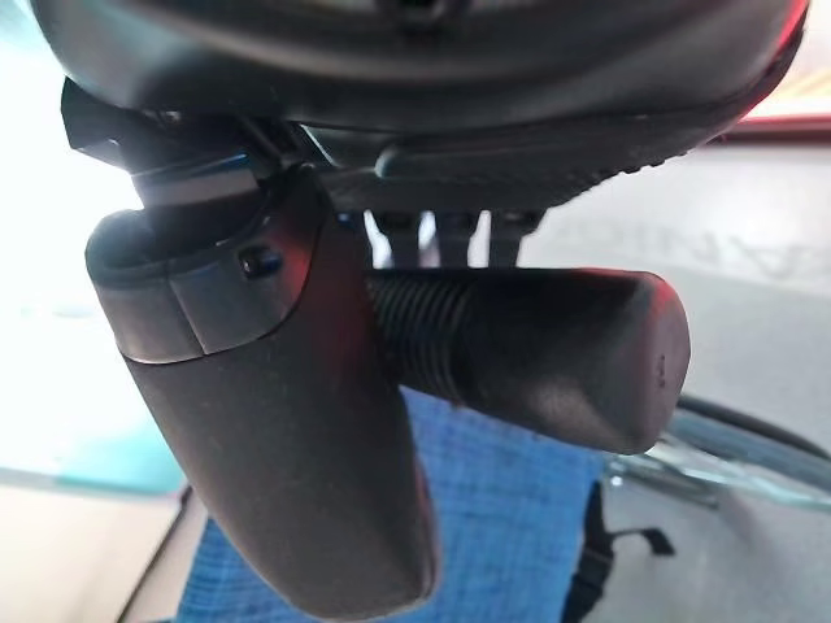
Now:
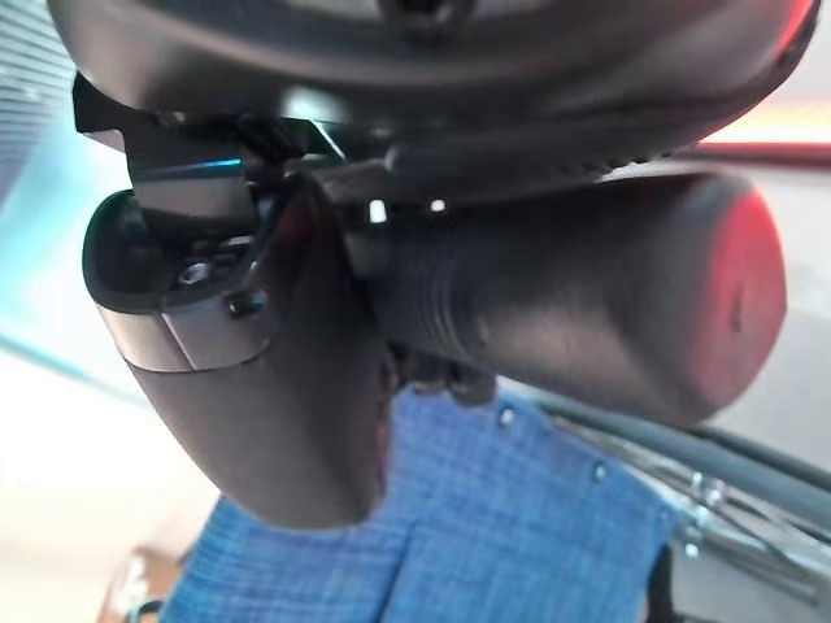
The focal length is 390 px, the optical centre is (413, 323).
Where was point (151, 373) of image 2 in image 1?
on the gripper
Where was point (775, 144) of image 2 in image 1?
hidden
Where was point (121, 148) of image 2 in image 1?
on the gripper
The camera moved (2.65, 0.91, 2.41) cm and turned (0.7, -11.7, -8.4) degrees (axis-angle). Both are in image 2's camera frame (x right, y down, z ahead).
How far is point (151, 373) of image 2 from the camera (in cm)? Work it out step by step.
Same point in image 1: it moves with the camera, so can't triangulate
Depth ~ 6.1 cm
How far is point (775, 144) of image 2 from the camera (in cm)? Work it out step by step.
Same point in image 1: hidden, so can't triangulate
Depth ~ 69.7 cm
